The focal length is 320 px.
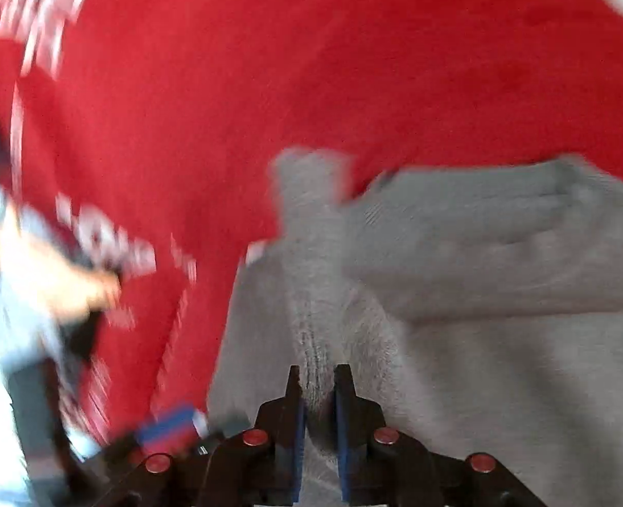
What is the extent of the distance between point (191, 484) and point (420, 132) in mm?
193

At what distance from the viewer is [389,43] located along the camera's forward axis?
12.6 centimetres

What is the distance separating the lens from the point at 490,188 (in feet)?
0.562

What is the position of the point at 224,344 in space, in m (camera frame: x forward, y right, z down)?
(0.277, -0.081, 0.082)

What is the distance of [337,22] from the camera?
12.4 cm

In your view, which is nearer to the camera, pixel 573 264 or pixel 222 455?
pixel 222 455

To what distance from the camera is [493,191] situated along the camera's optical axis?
0.170m

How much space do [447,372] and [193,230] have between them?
1.061 feet

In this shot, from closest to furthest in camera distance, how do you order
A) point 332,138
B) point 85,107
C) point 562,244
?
point 562,244 < point 332,138 < point 85,107

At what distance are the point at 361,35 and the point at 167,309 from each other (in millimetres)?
486

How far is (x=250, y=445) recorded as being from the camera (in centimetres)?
6.9

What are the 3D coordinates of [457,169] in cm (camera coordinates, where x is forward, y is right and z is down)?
(18.3, 9.1, -5.6)

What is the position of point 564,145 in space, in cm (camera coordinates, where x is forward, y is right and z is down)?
(13.1, 14.2, -6.8)

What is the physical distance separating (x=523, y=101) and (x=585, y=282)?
9.8 cm

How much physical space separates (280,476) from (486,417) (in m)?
0.115

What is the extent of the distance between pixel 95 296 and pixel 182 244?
1.680 ft

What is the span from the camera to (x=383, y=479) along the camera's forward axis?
2.37 inches

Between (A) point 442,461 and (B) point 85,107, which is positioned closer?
(A) point 442,461

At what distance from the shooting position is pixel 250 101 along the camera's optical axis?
0.184m

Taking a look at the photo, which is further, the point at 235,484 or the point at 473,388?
the point at 473,388

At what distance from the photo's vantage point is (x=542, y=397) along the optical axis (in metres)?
0.110

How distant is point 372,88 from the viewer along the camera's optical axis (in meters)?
0.154

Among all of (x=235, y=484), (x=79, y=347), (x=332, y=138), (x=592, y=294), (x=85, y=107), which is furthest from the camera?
(x=79, y=347)
